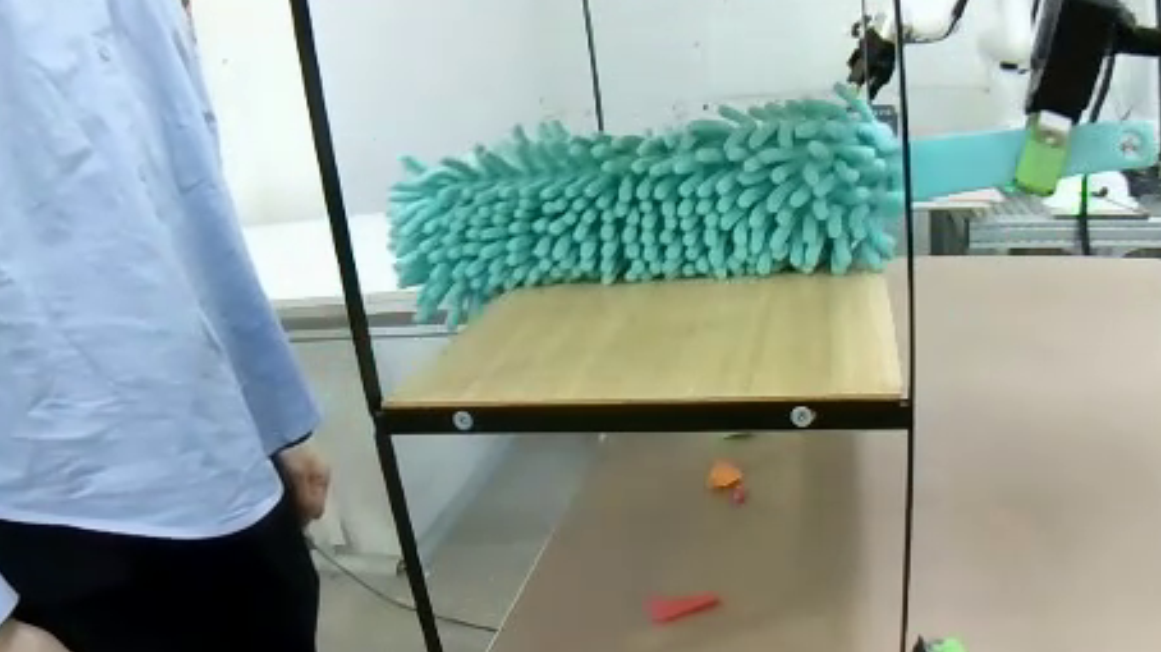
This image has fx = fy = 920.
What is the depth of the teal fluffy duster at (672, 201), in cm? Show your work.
True span ≈ 24.8 cm
Edges: (393, 237), (900, 173)
Apparent span = √((900 - 393)² + (237 - 173)²) = 511 px
Distance from the camera = focal length × true span / apparent span = 920 × 24.8 / 511 = 44.6 cm
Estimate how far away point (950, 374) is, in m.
0.714
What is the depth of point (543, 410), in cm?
34.5
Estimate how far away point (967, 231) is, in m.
1.775
